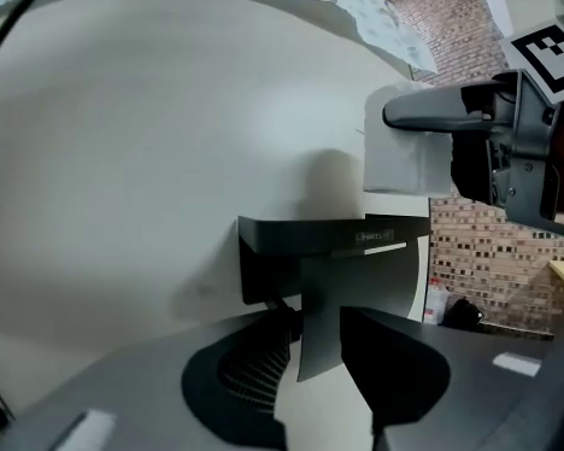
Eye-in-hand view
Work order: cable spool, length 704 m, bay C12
**Question:** Which is closer to the camera if you compare the surface at (218,121) and the surface at (370,147)?
**Answer:** the surface at (370,147)

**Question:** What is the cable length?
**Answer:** 704 m

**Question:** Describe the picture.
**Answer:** A gripper reaches a black object with a thin panel on a pale surface, while a second robot gripper at the right is by a whitish translucent item, with a brick-patterned area beyond.

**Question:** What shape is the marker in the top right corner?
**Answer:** square

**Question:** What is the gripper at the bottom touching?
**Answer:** a black object with a thin panel

**Question:** between the spot at pixel (334,246) and the surface at (194,263) which is further from camera
**Answer:** the surface at (194,263)

**Question:** How far back from the lens is the surface at (357,66)? A rough figure will do. Don't use digits.
**Answer:** two hundred fifty millimetres

